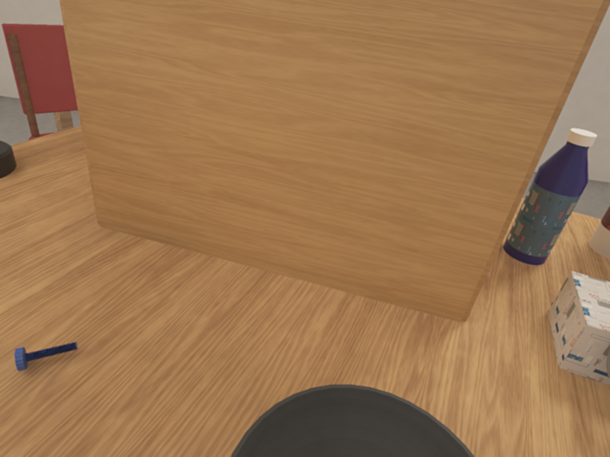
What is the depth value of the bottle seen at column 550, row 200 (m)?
0.541 meters
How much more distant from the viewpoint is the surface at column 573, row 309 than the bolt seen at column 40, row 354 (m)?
0.081 meters
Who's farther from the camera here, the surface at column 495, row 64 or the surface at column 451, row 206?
The surface at column 451, row 206
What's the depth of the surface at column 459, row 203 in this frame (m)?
0.400 meters
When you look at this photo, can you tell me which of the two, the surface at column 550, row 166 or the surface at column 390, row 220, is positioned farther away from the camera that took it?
The surface at column 550, row 166
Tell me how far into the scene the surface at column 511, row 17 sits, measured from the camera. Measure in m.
0.317 meters
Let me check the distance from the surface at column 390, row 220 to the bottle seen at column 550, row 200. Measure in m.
0.262 meters
